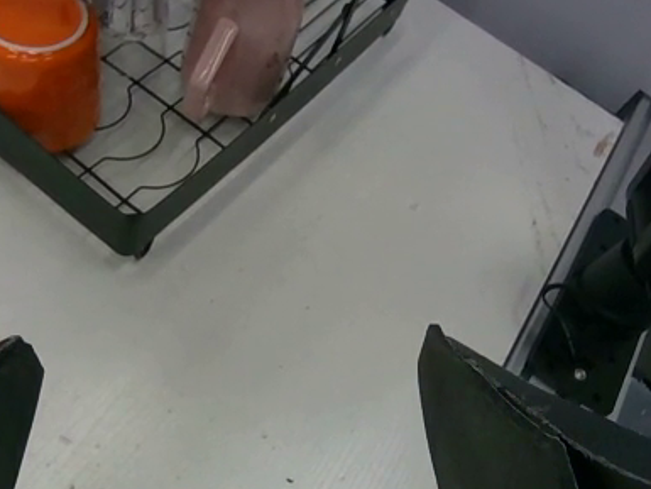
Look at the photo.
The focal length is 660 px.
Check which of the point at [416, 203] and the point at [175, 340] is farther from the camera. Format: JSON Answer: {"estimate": "point at [416, 203]"}
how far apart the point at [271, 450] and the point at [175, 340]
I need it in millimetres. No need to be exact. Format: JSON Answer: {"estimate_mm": 97}
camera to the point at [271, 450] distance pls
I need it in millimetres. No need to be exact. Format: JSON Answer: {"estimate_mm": 420}
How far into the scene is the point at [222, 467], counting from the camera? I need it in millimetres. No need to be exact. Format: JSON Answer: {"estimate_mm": 404}
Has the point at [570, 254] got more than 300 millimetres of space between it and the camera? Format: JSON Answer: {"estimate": true}
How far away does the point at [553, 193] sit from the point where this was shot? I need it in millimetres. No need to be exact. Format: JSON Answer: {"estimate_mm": 635}
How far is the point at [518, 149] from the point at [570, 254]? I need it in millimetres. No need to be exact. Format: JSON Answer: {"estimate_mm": 118}
